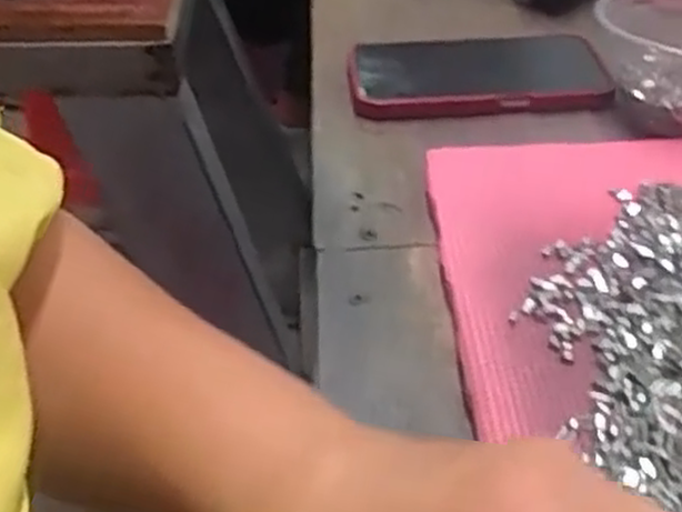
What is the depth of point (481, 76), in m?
0.538
